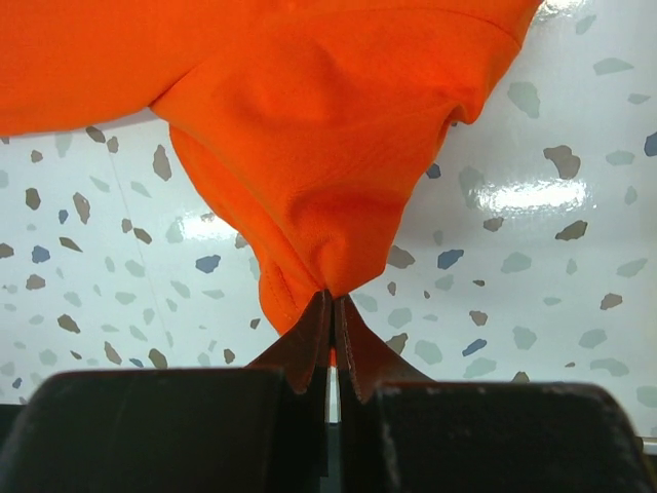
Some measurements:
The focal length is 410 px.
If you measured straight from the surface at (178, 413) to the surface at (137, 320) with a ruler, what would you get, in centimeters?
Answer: 29.1
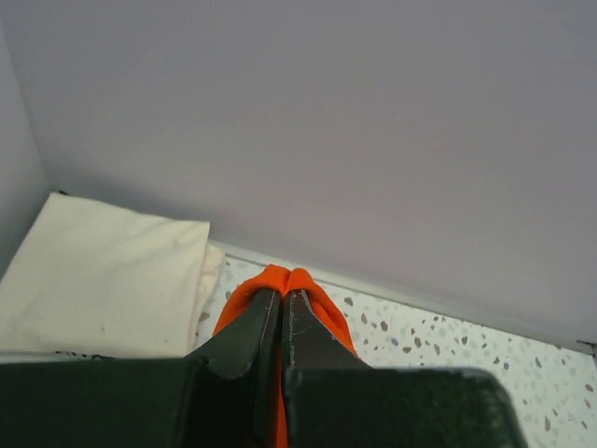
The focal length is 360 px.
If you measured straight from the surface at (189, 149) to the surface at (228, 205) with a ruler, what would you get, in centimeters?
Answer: 11.4
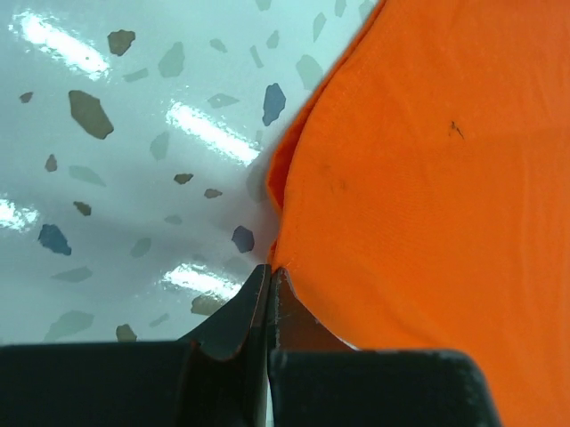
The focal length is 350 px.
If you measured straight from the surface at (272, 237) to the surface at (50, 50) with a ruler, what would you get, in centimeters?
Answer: 13.0
